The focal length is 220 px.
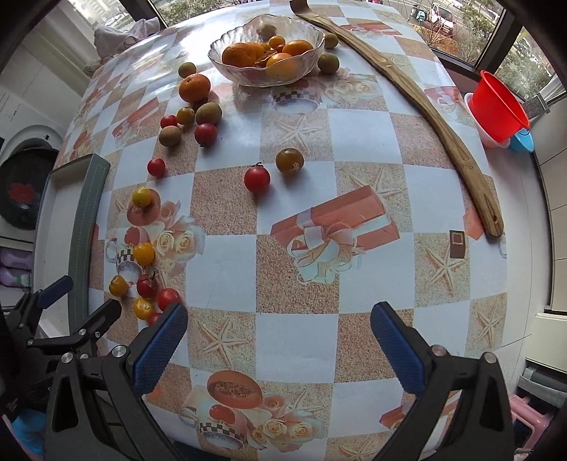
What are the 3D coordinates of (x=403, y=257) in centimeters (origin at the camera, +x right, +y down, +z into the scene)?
(10.2, 1.3, 15.7)

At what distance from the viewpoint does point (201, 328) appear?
0.17 metres

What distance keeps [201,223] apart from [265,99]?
148mm

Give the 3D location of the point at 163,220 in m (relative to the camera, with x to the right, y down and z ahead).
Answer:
(-0.113, -0.022, 0.195)

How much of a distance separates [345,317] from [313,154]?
0.14m

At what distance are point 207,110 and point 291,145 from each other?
0.309 ft

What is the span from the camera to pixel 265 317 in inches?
6.62

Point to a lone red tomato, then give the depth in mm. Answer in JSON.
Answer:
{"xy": [257, 179], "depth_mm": 167}

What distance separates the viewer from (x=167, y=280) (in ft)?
0.61

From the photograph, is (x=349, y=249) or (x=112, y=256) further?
(x=112, y=256)

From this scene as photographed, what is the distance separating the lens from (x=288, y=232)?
174 millimetres

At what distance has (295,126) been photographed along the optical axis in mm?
186

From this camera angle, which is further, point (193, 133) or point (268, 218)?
point (193, 133)

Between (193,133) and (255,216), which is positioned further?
(193,133)

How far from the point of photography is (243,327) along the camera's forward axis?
170 mm

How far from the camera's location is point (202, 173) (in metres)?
0.19

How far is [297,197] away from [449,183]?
0.497 ft

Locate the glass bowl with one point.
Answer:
(230,67)

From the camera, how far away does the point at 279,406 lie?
0.15 m
